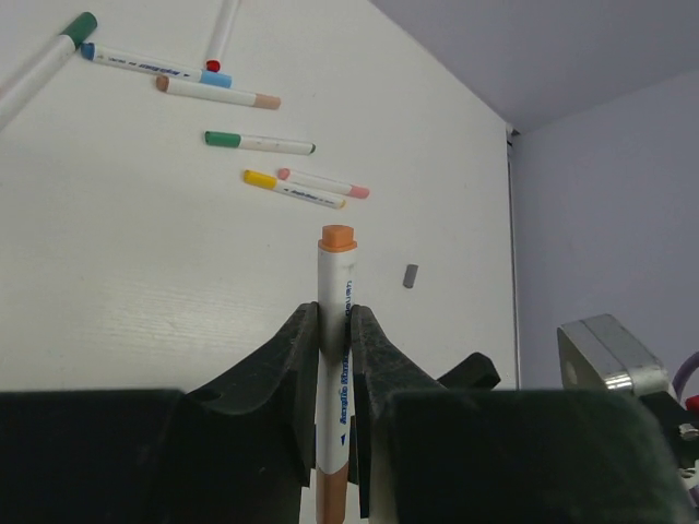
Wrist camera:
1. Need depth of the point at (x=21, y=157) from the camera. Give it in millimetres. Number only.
287
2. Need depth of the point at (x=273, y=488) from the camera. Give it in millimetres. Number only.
68
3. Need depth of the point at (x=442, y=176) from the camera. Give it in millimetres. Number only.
639
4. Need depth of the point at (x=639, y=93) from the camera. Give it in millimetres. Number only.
717
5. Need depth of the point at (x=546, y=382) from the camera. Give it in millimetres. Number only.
732
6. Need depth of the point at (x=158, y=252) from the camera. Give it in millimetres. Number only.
340
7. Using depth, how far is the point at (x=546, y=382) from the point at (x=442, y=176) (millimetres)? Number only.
401
